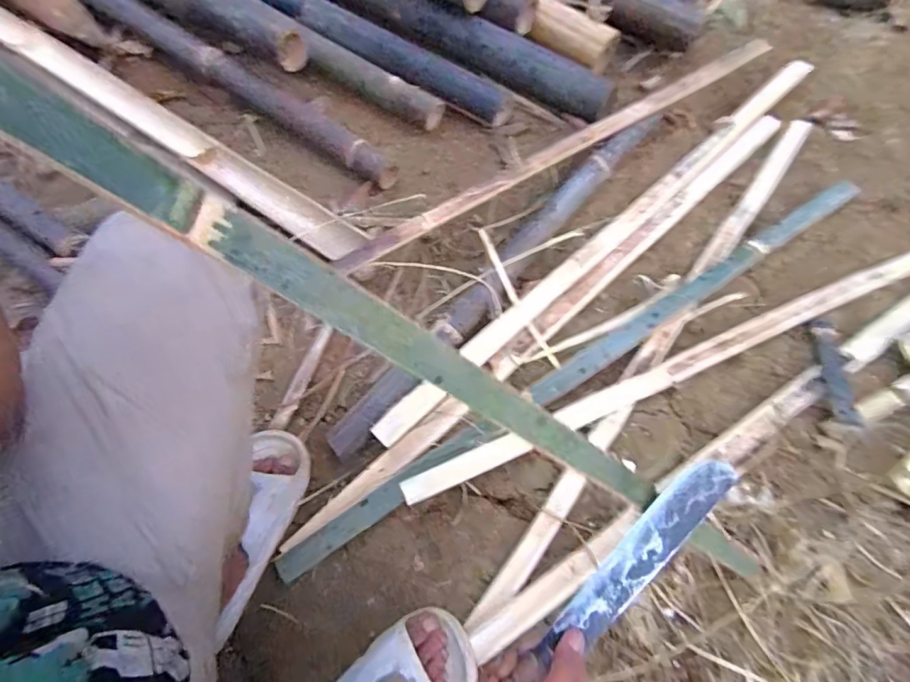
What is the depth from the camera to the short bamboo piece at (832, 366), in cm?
69.4
